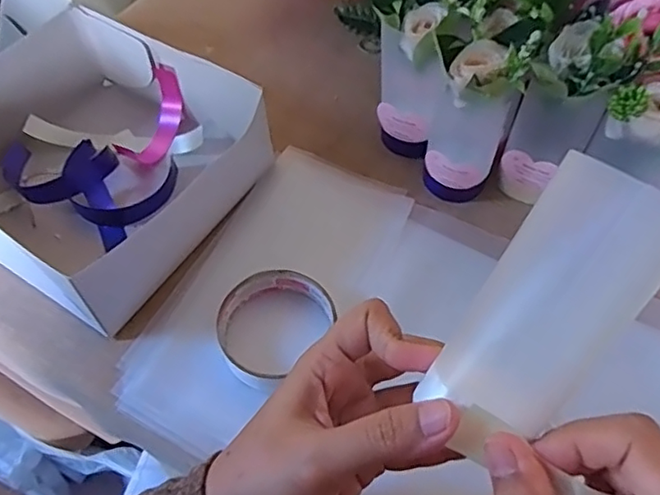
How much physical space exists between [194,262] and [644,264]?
315 millimetres

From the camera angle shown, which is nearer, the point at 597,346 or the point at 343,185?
the point at 597,346

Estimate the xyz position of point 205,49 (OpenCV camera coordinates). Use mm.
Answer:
(-124, -195, 581)

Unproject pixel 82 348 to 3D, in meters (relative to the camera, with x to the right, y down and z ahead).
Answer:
(-0.175, 0.071, 0.404)

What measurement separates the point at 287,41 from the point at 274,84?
6.6 centimetres

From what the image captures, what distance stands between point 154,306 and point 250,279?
7.5cm

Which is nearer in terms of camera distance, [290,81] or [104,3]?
[290,81]

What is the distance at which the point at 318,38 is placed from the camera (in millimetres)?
598

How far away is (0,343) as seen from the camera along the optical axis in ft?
1.38

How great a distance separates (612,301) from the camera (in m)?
0.21

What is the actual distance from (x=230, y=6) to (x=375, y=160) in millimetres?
252

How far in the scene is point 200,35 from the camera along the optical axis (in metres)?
0.59

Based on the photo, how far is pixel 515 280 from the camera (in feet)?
0.70

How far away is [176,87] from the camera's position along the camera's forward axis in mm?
500

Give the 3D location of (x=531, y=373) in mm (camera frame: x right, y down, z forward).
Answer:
(72, 46, 211)

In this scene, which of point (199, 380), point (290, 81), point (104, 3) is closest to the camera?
point (199, 380)

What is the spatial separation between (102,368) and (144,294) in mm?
59

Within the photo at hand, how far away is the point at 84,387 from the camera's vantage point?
0.39 metres

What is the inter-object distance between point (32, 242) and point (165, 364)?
16.6 centimetres

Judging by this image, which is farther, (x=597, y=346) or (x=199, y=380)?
(x=199, y=380)

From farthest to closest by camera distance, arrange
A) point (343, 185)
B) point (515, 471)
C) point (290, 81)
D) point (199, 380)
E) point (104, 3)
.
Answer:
point (104, 3)
point (290, 81)
point (343, 185)
point (199, 380)
point (515, 471)

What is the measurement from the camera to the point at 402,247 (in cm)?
45.1

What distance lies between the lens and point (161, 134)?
0.52 m
